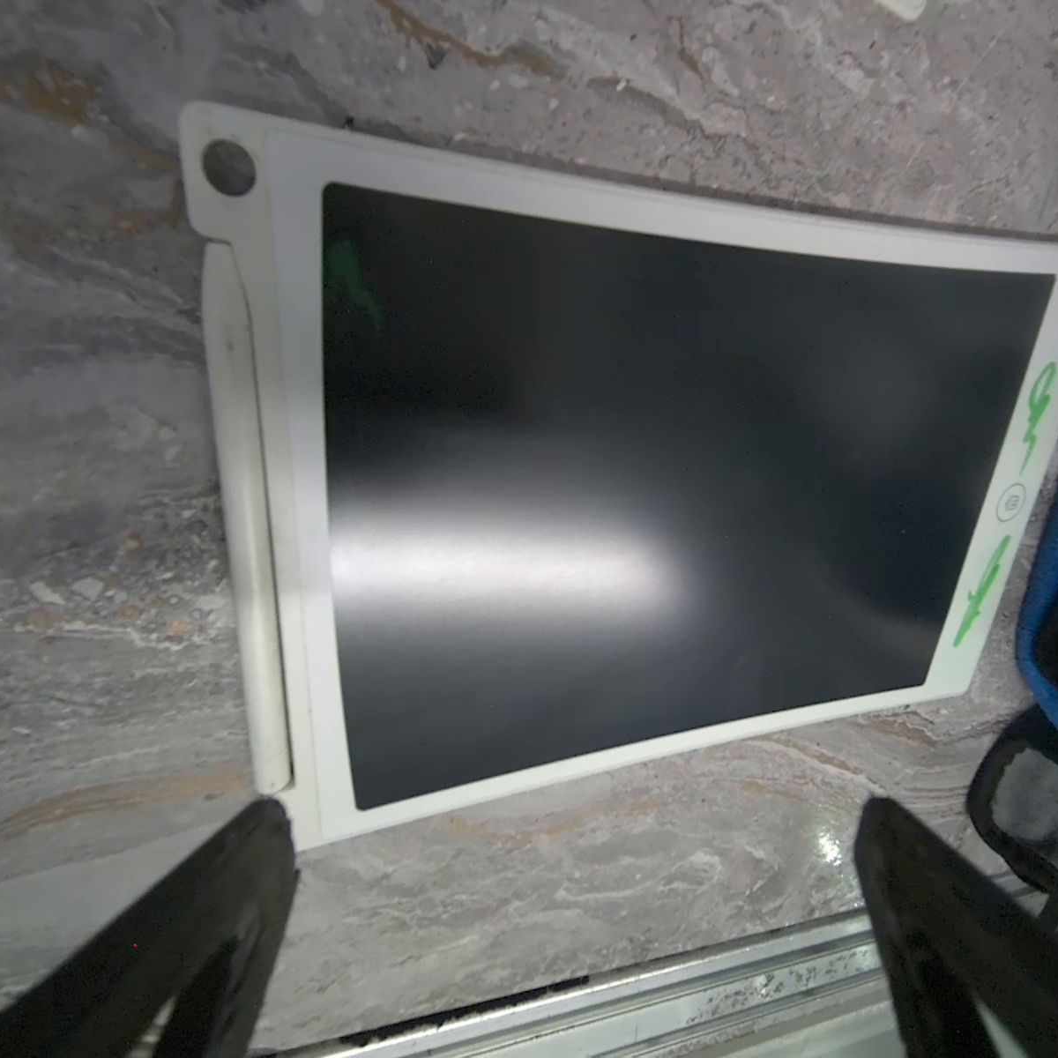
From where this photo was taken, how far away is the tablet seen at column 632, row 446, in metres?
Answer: 0.154m
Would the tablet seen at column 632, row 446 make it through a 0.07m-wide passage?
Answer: no
